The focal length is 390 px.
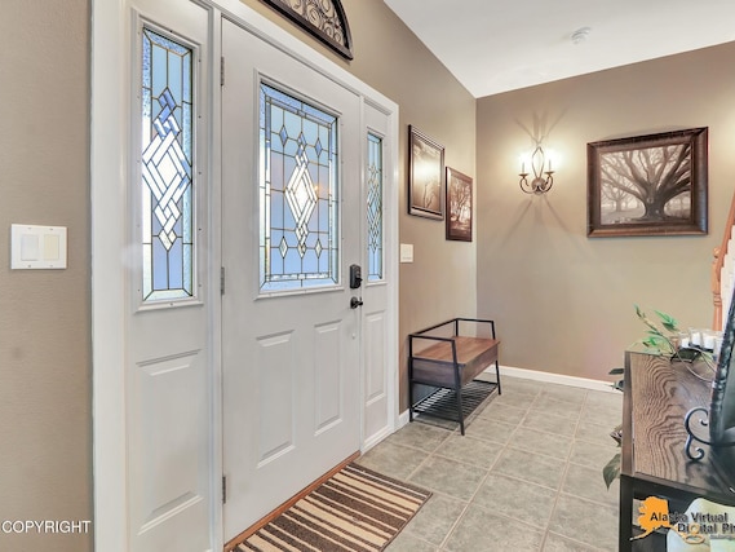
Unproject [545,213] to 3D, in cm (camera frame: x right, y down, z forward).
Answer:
(165, -57, 366)

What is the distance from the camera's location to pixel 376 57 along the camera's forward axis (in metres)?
2.41

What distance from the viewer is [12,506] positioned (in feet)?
3.35

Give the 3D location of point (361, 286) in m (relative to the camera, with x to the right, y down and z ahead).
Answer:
(-0.04, 0.06, 2.28)

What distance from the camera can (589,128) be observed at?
3437 millimetres

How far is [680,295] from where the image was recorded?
315cm

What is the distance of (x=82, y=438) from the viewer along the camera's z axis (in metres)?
1.15

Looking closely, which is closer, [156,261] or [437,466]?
[156,261]

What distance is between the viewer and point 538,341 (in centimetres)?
372

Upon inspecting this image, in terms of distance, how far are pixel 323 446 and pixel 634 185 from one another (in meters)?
3.17

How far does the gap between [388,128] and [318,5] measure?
0.80 meters

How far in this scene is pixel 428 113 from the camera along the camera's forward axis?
3.03 meters

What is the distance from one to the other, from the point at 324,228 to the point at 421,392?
1.62 metres

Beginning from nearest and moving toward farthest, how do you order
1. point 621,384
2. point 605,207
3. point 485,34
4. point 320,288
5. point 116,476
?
point 116,476 < point 621,384 < point 320,288 < point 485,34 < point 605,207

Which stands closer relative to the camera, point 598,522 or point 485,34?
point 598,522

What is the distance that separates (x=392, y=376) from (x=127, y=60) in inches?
84.0

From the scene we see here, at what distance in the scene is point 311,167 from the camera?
195 centimetres

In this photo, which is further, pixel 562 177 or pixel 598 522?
pixel 562 177

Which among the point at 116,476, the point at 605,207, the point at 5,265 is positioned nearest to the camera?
the point at 5,265

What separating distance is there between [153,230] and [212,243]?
213 millimetres

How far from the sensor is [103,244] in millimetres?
1158

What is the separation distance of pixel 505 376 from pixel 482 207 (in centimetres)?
168

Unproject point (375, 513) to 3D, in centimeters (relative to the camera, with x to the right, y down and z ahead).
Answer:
(3, 107, 177)
